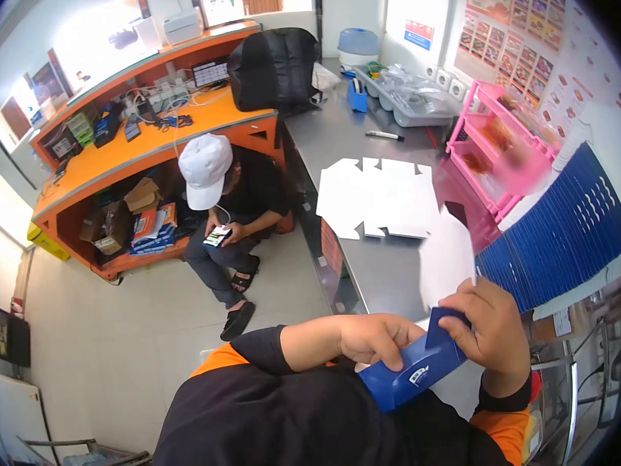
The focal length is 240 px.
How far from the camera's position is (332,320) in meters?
0.271

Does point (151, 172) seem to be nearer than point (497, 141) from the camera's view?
No

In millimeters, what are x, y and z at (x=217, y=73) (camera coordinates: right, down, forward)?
(-458, -822, 956)

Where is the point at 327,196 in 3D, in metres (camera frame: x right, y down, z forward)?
(0.045, -0.098, 0.641)

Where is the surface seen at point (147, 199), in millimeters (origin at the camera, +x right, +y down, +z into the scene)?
(-1093, -230, 1326)

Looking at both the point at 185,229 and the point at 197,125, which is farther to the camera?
the point at 185,229

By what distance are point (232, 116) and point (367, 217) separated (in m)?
0.660

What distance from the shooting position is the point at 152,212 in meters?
1.360

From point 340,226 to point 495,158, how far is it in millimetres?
552

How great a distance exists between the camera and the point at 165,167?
1.354 metres

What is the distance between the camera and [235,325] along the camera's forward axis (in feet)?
3.986

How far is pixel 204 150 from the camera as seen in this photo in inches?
25.44

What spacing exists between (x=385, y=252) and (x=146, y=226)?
4.793 feet

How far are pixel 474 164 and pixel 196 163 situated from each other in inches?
39.00

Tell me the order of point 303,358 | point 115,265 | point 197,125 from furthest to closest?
point 115,265 → point 197,125 → point 303,358

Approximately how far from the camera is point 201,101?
3.039ft

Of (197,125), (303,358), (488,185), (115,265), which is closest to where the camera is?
(303,358)

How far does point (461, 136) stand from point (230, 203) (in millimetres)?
1692

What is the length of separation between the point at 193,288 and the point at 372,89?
4.868ft

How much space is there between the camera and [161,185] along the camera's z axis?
141.8 cm

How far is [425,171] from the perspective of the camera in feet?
2.217

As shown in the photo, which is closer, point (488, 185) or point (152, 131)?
point (488, 185)

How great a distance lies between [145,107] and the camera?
0.861m
